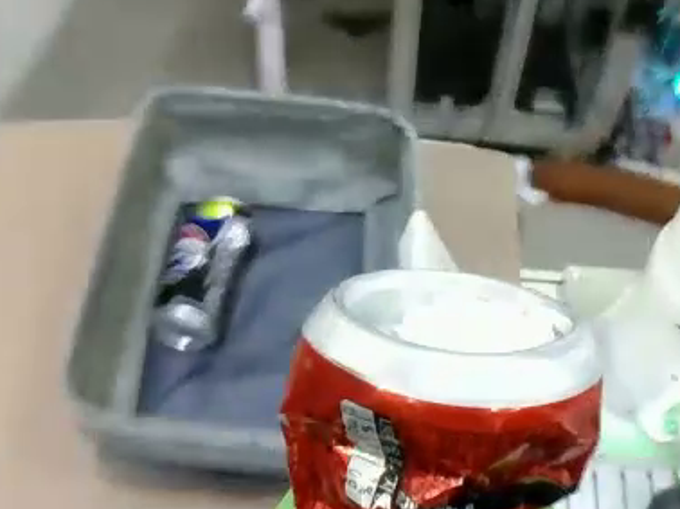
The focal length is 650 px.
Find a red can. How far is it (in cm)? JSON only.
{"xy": [441, 410], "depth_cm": 9.9}
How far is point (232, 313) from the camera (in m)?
0.505
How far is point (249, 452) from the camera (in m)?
0.365
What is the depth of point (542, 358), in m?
0.105
